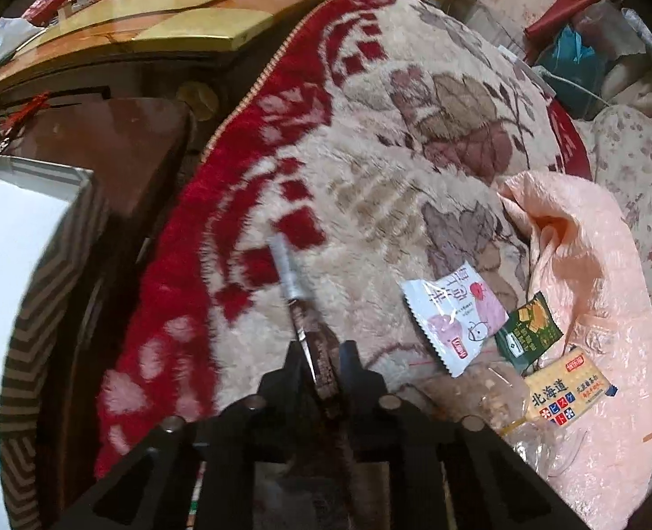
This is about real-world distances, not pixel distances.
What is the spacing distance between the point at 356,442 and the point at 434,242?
0.533ft

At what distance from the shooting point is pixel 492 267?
0.718 ft

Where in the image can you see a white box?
(16, 248)

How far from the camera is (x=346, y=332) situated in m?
0.146

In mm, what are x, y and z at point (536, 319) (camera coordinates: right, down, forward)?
(189, 46, 189)

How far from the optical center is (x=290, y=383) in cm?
9.0

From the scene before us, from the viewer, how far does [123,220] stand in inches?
5.06

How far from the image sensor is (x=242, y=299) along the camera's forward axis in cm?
14.1

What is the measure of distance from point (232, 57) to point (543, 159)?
42.5cm

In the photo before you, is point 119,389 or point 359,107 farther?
point 359,107

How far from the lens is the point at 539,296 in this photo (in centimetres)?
20.6

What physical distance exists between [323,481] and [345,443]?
0.076 feet

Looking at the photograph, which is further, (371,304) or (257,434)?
(371,304)

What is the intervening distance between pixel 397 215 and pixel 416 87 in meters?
0.165

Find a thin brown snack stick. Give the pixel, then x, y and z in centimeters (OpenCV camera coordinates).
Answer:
[313,346], at (-0.5, 3.6, 11.7)

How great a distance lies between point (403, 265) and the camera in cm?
17.5

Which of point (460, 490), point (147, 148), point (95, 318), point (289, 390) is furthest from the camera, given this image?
point (147, 148)

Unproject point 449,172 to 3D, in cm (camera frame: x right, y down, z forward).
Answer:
(13.3, -10.1, 26.4)

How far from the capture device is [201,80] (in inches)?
11.76

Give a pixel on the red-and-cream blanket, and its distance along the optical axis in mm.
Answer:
(369, 172), 202 mm
